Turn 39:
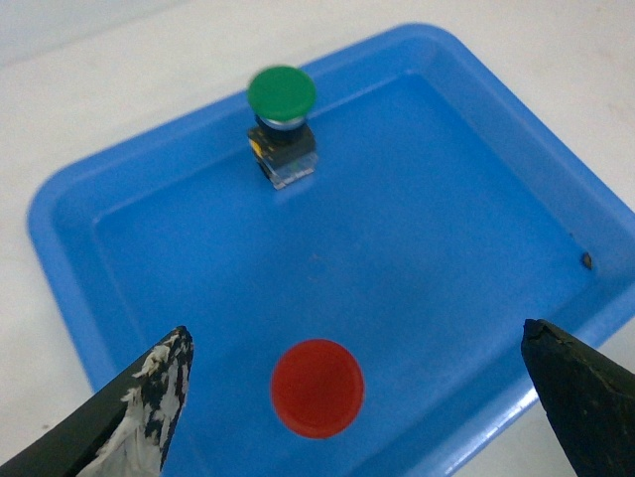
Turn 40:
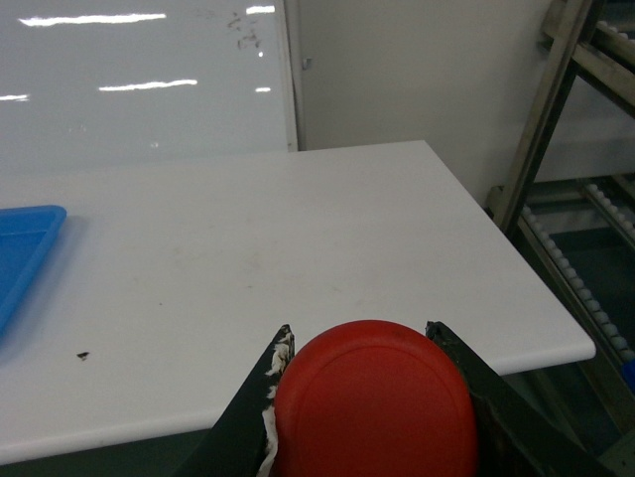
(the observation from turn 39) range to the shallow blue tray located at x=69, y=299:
21.0 centimetres
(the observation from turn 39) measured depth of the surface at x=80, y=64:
31.2 centimetres
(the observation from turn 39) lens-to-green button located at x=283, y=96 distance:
21.5 centimetres
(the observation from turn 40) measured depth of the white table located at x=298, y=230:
56.3 centimetres
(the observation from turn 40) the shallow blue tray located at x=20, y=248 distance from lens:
53.0 centimetres
